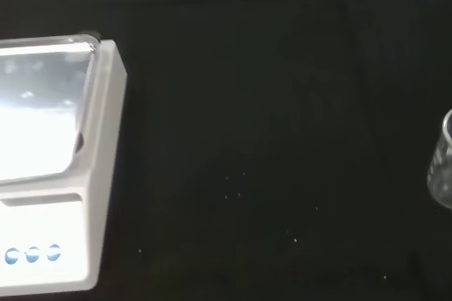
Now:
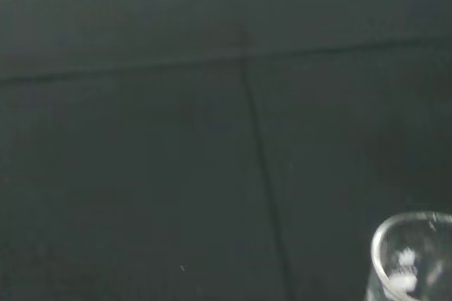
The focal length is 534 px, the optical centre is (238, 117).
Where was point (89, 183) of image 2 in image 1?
[242, 81]
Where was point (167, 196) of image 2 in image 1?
[296, 91]
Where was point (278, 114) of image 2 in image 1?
[372, 34]
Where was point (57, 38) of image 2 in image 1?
out of view
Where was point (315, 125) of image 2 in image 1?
[400, 43]
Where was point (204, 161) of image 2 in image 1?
[320, 68]
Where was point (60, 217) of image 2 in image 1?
[228, 103]
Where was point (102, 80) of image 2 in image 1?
[235, 4]
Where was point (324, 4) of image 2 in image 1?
out of view
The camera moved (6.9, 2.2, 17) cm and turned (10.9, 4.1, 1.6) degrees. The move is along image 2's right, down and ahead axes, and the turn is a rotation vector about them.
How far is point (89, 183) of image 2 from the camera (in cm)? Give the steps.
Match in image 1: (242, 81)
Lens distortion: small
With the camera's turn undone = (242, 81) rotated by (-10.9, -4.1, -1.6) degrees = (204, 183)
Parallax in x = 204 - 89 = 115 px
Pixels from centre = 204 - 238 = -34 px
Depth = (focal length * move right - pixels from centre * move ahead) / parallax = (534 * 6.9 - (-34) * 17) / 115 = (3684.6 - (-578)) / 115 = 4262.6 / 115 = 37.1 cm
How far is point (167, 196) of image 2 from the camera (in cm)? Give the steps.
Match in image 1: (296, 91)
Lens distortion: small
With the camera's turn undone = (296, 91) rotated by (-10.9, -4.1, -1.6) degrees = (258, 192)
Parallax in x = 258 - 167 = 91 px
Pixels from centre = 258 - 238 = 20 px
Depth = (focal length * move right - pixels from centre * move ahead) / parallax = (534 * 6.9 - 20 * 17) / 91 = (3684.6 - 340) / 91 = 3344.6 / 91 = 36.8 cm
